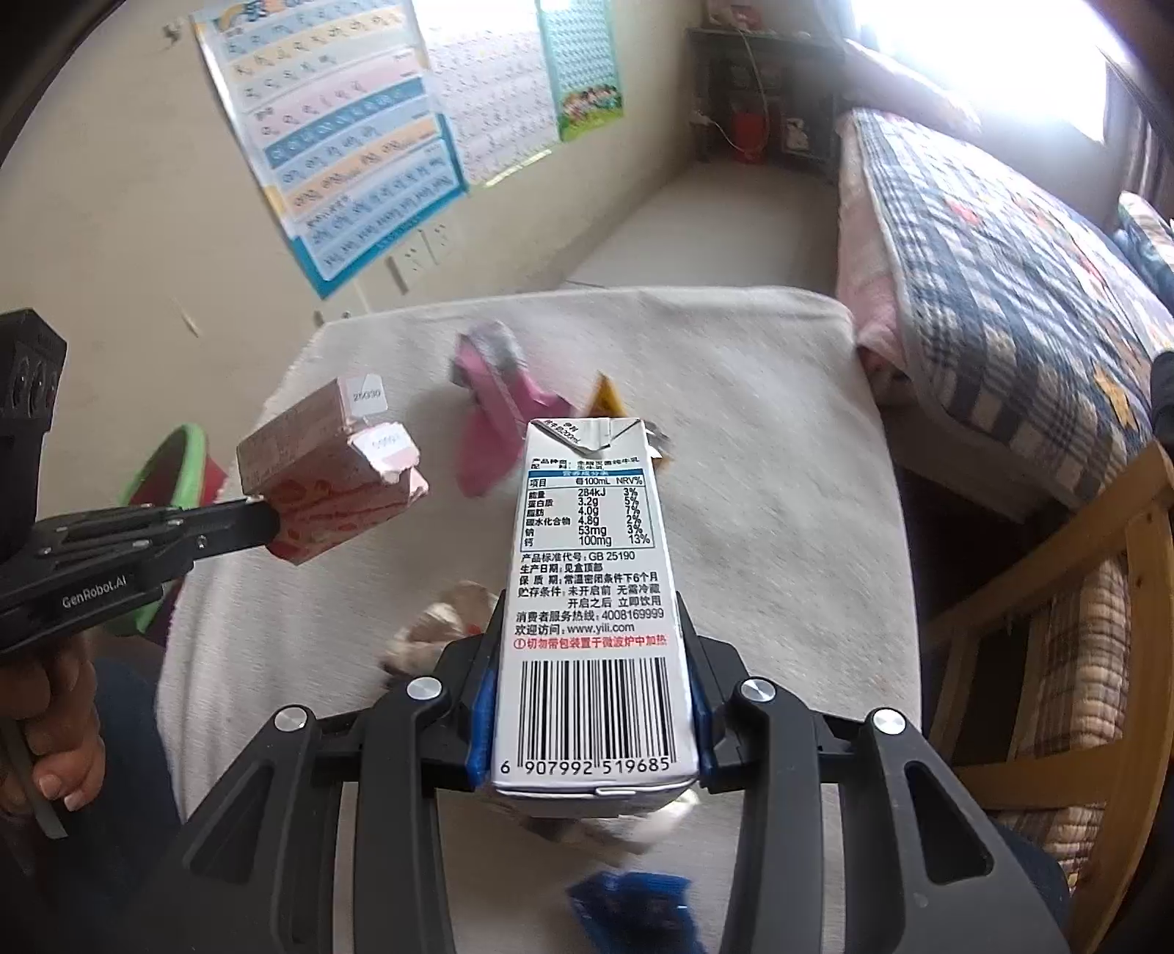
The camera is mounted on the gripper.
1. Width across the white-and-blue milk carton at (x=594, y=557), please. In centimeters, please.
3.6 cm
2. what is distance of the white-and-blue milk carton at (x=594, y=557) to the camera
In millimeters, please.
That's 102 mm.
